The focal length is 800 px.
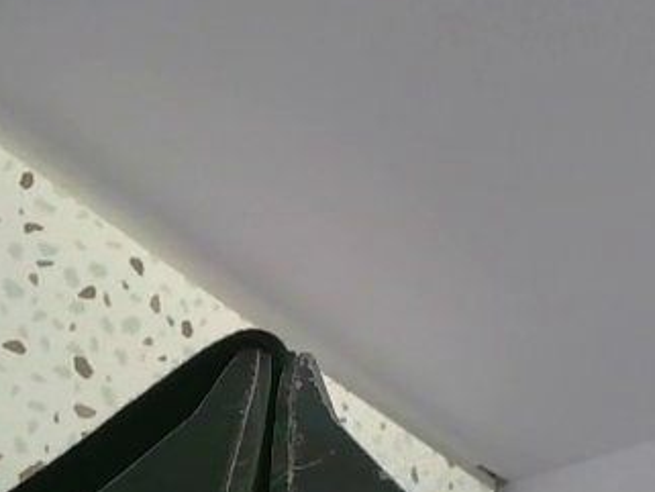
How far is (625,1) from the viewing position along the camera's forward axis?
57.8cm

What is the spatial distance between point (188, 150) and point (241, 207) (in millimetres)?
81

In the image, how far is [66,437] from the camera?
2.042 ft

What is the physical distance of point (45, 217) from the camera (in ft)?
2.290

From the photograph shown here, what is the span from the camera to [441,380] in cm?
94.7

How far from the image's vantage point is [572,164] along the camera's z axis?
693 millimetres

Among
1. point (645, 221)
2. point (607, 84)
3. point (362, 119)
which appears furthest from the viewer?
point (645, 221)

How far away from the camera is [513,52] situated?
617 mm

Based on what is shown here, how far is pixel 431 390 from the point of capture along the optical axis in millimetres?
964

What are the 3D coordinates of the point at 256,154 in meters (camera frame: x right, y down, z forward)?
(-0.065, -0.083, 0.717)

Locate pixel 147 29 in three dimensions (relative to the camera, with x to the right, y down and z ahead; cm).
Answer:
(-14.4, -17.3, 63.2)

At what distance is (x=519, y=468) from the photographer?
108.1cm

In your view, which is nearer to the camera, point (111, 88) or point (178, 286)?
point (111, 88)

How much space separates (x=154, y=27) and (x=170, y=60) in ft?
0.104

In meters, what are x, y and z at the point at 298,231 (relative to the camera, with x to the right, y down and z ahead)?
(-0.028, -0.014, 0.785)

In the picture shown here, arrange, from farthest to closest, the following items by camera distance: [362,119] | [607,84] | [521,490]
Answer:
[521,490], [362,119], [607,84]

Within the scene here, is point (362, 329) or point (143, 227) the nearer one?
point (143, 227)

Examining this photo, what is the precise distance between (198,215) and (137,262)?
7.5cm

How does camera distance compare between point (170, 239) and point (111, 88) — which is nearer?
point (111, 88)

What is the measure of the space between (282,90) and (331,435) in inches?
23.07

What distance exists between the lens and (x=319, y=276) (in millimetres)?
831

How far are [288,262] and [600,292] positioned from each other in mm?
320

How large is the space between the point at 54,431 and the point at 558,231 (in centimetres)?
47.8
